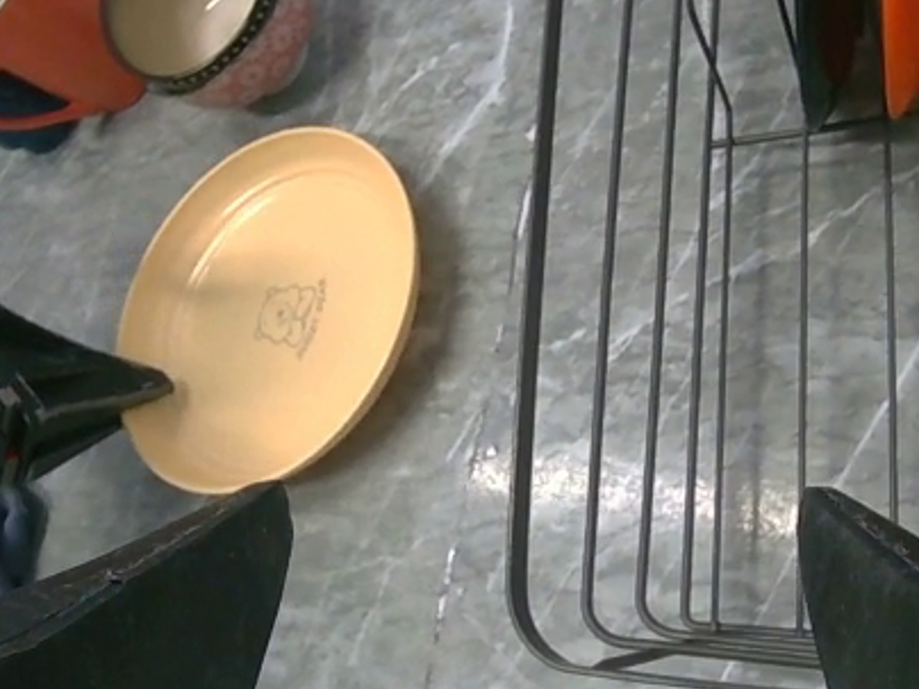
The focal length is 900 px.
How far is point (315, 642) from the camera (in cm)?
41.8
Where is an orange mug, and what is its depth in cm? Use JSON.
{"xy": [19, 3], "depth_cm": 51.4}
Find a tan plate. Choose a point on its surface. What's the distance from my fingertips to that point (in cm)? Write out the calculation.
Where the fingertips would meet: at (538, 508), depth ≈ 14.9 cm
Tan plate: at (271, 299), depth ≈ 48.3 cm
Forward = object depth - fingertip depth = 48.3 - 14.9 = 33.4 cm
Right of the fingertips ≈ -15.6 cm
Down from the fingertips ≈ -7.2 cm
Distance = sqrt(forward^2 + right^2 + down^2) = sqrt(33.4^2 + (-15.6)^2 + (-7.2)^2) = 37.6 cm
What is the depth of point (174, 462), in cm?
46.0
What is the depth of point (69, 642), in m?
0.087
